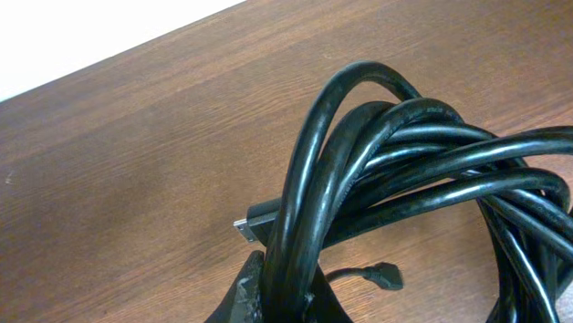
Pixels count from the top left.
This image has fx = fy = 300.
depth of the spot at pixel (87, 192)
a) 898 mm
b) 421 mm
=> b
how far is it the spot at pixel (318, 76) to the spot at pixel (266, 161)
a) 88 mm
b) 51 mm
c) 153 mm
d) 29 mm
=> c
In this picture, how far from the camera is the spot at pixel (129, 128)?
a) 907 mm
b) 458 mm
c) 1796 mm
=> b
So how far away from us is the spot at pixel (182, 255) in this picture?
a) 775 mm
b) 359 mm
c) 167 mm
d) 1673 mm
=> b
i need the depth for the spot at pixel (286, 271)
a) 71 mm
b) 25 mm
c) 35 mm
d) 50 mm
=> a
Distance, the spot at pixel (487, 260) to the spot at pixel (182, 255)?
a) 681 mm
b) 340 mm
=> b
